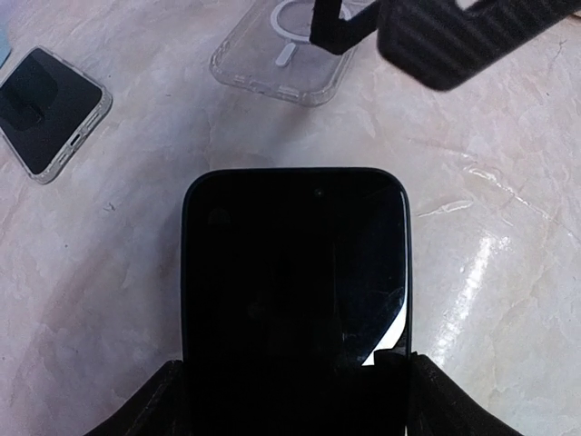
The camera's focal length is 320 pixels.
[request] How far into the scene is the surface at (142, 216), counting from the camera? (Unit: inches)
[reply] Around 5.9 in.
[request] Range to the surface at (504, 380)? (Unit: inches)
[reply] Around 4.5 in.
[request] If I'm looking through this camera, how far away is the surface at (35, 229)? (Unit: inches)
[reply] Around 6.0 in.
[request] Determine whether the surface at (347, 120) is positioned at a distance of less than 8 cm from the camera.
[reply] No.
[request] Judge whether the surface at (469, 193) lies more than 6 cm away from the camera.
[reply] Yes.
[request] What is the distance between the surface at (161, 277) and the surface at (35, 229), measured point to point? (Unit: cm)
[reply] Around 9.8 cm.
